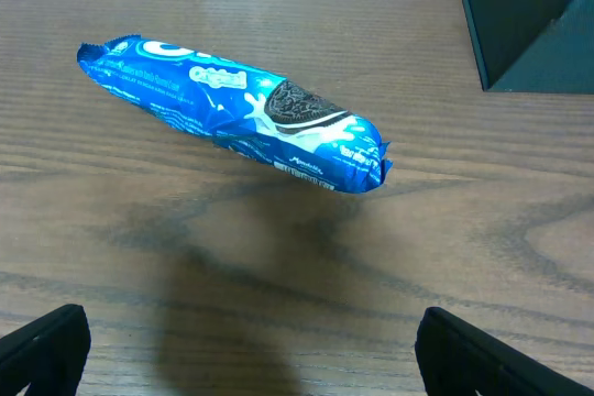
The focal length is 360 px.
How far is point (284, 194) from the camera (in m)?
0.21
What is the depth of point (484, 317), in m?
0.19
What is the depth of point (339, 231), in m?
0.20
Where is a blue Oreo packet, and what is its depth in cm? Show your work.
Position in the image: (221, 99)
Edges: (81, 44), (389, 166)
Size in the image = sqrt((389 - 81)**2 + (166 - 44)**2) = 331 px
True size ~ 18.3 cm
Distance from the camera = focal length * true size / size in the image = 360 * 18.3 / 331 = 19.9 cm
